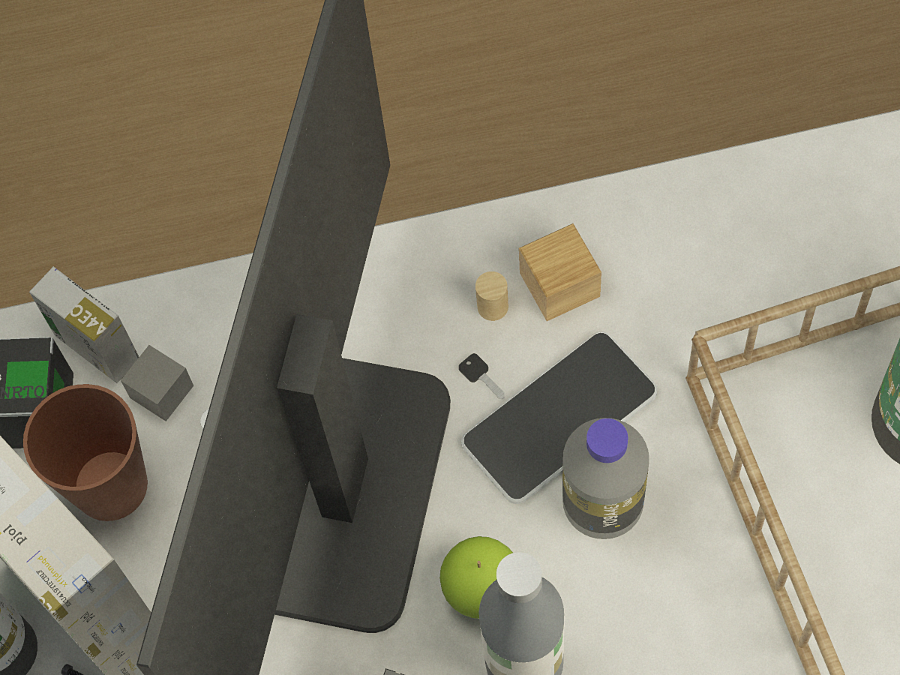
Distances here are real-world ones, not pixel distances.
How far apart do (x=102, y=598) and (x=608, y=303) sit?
21.30 inches

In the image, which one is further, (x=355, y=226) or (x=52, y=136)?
(x=52, y=136)

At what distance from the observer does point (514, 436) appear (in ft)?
5.095

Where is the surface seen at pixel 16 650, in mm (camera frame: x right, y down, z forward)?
(-328, 236, 1460)

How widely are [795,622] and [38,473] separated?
0.584 metres

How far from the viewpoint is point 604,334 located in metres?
1.585

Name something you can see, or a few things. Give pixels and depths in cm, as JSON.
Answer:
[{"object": "bottle", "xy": [522, 620], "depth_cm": 131.9}, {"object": "key", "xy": [479, 373], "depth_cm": 158.2}]

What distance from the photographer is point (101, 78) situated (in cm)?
277.2

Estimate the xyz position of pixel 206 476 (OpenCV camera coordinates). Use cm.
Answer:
(-14.4, 8.2, 114.5)

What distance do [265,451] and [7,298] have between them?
4.704ft

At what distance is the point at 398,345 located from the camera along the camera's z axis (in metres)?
1.599

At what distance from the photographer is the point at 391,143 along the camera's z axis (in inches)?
106.50

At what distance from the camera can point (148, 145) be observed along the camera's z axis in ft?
8.937

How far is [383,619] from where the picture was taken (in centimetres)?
149.5

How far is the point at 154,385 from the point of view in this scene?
155.5cm

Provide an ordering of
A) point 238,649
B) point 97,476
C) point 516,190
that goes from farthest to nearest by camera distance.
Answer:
point 516,190, point 97,476, point 238,649

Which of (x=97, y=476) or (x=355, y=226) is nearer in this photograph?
(x=355, y=226)

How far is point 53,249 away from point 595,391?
51.00 inches
